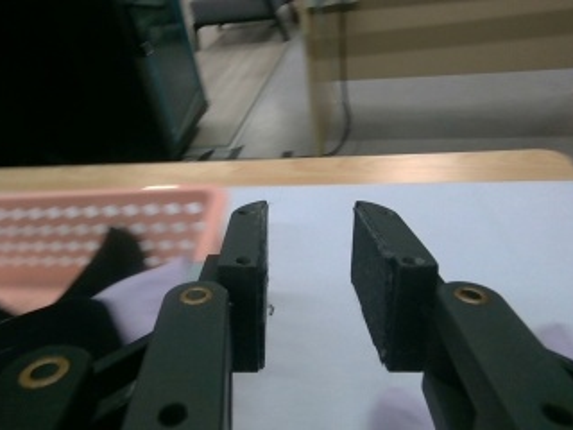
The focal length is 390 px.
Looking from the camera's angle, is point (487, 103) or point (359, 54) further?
point (487, 103)

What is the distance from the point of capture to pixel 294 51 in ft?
9.233

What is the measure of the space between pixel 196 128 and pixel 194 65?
314 millimetres

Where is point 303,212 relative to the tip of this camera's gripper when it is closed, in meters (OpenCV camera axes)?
(0.008, -0.009, 0.225)

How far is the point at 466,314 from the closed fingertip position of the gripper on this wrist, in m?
0.055

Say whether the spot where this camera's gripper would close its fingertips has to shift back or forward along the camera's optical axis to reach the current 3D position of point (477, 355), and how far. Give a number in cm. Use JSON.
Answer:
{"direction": "back", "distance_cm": 5.8}

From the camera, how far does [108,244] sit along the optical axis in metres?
0.258

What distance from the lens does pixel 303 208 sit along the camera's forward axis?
1.120ft

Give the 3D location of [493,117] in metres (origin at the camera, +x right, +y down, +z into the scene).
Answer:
(0.908, -0.429, 1.714)

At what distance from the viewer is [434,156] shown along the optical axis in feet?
1.340

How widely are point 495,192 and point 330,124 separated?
160.7 cm

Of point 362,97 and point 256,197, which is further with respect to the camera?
point 362,97

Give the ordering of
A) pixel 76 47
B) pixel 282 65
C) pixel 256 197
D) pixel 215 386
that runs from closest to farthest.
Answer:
pixel 215 386, pixel 256 197, pixel 76 47, pixel 282 65

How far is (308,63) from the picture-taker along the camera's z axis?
1.424 m

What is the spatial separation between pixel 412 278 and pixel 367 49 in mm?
1398

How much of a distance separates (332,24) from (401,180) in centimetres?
109.2

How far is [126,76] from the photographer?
1.360 m

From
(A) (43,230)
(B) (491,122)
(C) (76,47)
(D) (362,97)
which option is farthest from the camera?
(D) (362,97)

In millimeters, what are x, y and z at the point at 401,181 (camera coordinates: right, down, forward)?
(113, -32, 381)

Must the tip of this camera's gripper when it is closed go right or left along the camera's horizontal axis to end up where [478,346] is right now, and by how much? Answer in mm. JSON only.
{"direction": "right", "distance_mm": 21}

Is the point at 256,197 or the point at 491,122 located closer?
the point at 256,197

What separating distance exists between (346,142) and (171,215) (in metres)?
1.579

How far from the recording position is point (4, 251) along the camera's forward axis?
0.298m

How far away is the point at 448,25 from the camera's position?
1239 millimetres

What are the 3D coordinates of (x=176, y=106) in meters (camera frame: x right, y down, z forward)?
(-0.486, -0.479, 1.708)

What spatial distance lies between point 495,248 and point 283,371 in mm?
172

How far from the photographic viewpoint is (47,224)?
0.901ft
